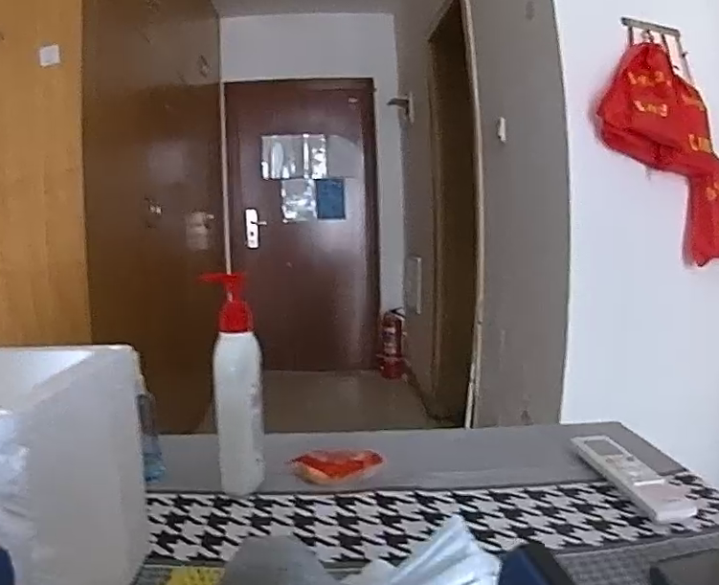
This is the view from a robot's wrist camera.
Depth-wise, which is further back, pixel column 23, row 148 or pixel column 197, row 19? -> pixel column 197, row 19
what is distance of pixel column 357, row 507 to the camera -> 0.48 metres
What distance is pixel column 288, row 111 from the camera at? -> 3.92 metres
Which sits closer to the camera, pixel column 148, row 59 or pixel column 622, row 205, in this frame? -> pixel column 622, row 205
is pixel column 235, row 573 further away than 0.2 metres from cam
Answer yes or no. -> yes
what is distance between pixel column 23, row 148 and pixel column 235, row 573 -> 1.51 metres
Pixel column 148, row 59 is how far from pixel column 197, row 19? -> 1.14 metres
